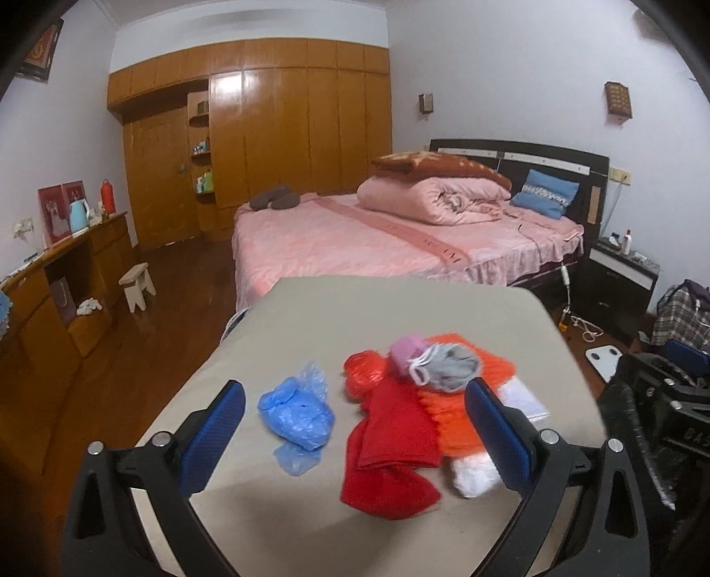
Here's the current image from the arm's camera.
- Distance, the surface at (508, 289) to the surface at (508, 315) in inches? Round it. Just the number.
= 4
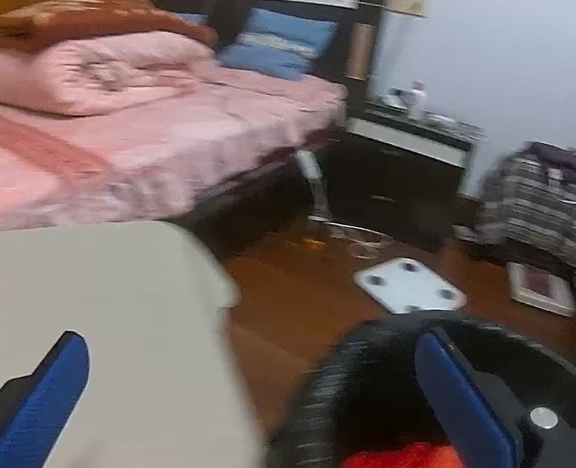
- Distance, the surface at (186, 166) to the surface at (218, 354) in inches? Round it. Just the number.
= 30
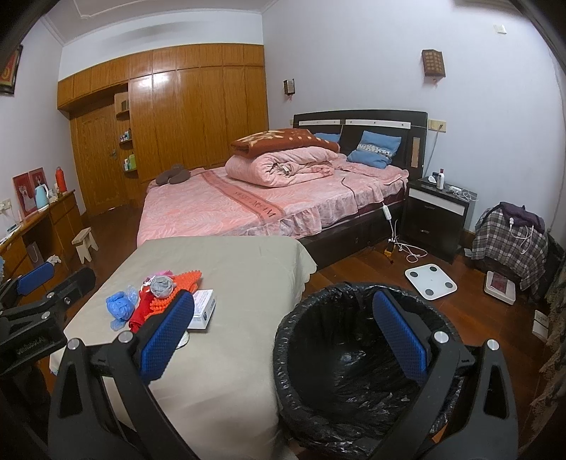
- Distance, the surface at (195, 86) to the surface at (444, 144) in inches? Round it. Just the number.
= 131
